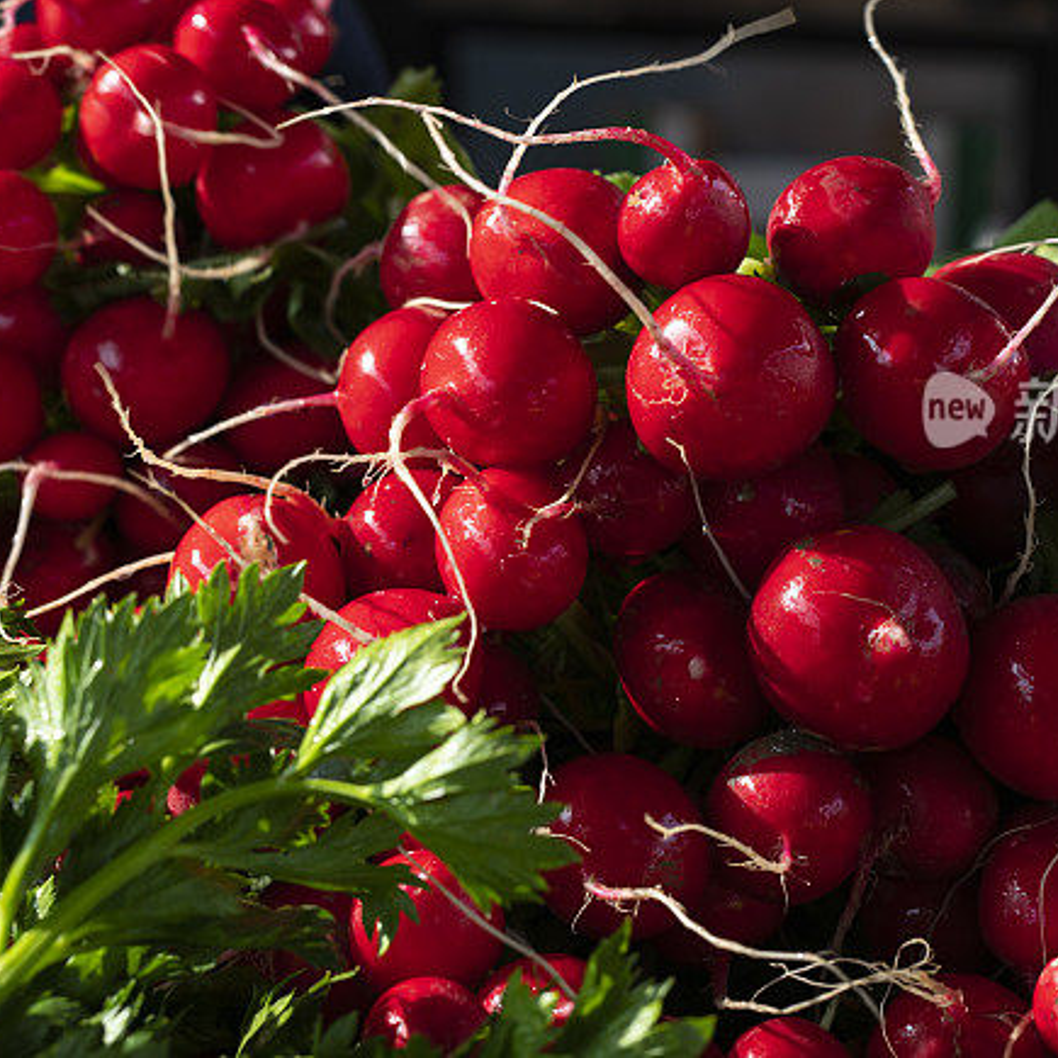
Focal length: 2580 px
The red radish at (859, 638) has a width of 1.4 in.
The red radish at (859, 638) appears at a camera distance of 15.4 in.
